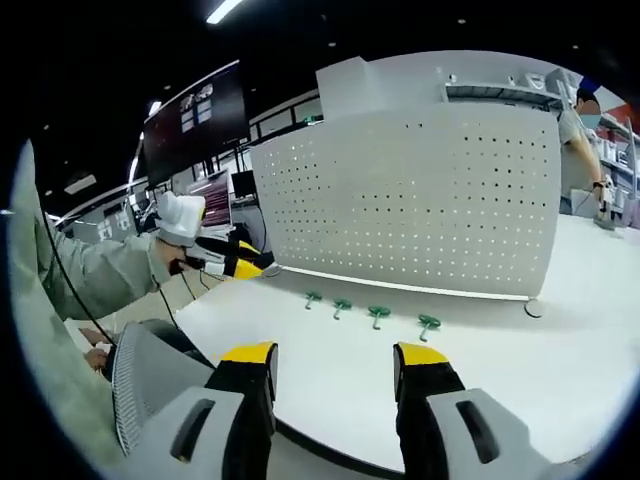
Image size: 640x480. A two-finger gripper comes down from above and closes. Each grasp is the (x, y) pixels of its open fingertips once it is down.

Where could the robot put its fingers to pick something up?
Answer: [[415, 312], [439, 335]]

